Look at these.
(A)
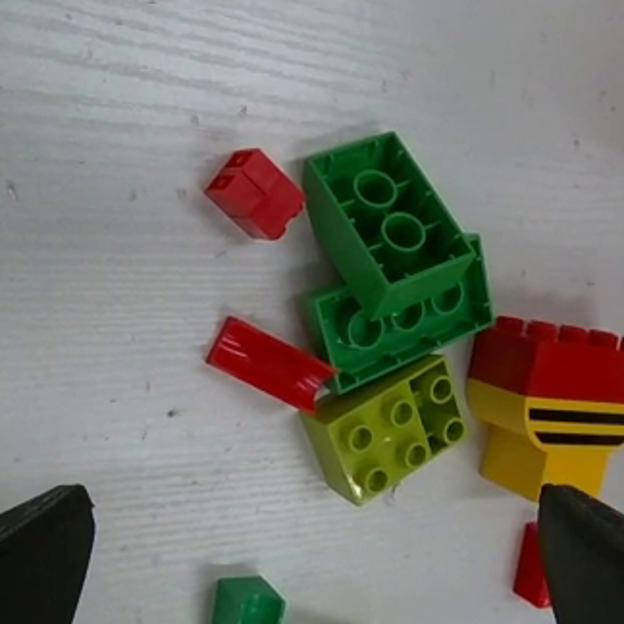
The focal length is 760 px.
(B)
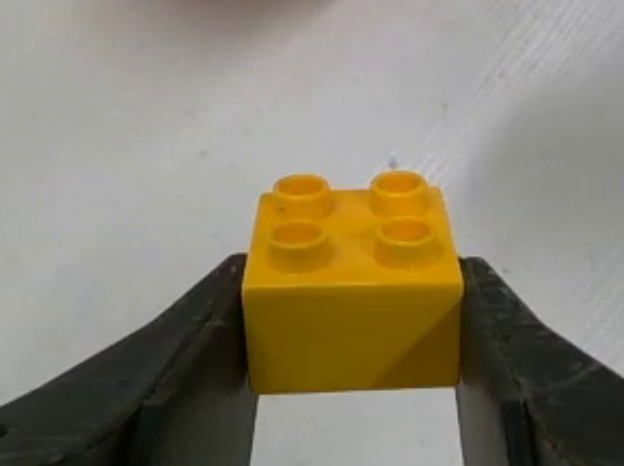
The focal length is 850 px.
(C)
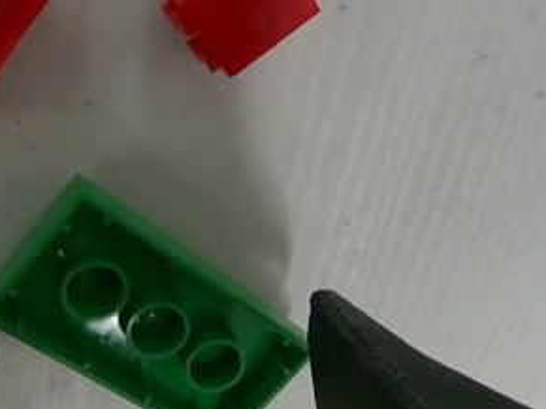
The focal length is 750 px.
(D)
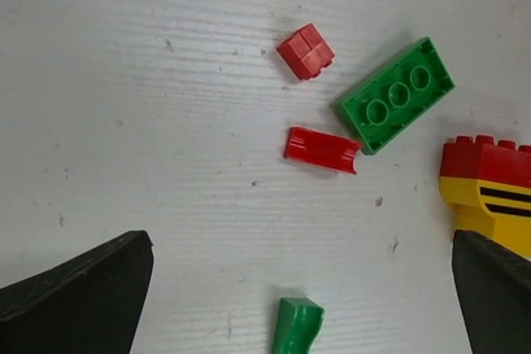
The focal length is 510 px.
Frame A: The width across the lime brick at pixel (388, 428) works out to three centimetres.
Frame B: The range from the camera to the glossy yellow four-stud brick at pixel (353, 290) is twelve centimetres.
